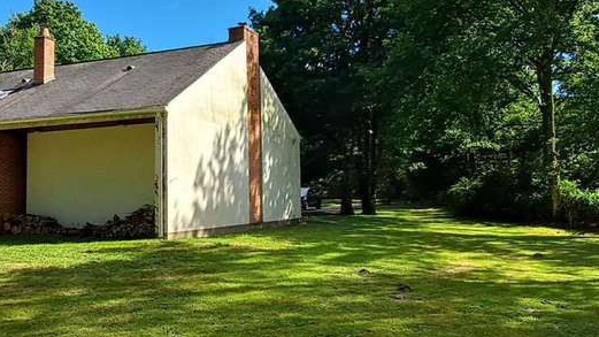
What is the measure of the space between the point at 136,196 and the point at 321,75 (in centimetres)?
1225

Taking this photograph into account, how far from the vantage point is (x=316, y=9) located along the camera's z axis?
25.1 m

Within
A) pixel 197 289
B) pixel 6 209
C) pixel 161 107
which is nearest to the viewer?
pixel 197 289

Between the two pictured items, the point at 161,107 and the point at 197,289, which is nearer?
the point at 197,289

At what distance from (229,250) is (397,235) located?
5568 mm

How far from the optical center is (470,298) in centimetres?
707

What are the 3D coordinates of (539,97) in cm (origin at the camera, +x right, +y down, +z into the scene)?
(859, -261, 2067)

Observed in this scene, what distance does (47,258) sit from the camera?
1021cm

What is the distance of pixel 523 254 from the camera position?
11.9m

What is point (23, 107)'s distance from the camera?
570 inches

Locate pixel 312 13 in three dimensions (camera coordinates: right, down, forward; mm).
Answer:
(538, -7050, 25381)

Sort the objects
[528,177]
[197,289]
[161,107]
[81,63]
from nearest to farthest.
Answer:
[197,289] < [161,107] < [81,63] < [528,177]

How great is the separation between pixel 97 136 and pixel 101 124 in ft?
3.00

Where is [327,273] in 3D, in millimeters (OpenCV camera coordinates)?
(402, 1561, 8793)

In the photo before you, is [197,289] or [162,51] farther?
[162,51]

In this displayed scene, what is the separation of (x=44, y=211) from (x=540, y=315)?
13.3 metres

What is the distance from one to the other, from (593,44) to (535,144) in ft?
15.5

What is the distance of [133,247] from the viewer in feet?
38.0

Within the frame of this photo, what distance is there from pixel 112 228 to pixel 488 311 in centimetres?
1024

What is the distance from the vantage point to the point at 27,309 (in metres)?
6.21

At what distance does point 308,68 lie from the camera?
25172 mm

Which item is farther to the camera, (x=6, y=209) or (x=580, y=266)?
(x=6, y=209)

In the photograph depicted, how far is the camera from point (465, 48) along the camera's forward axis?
1888 cm
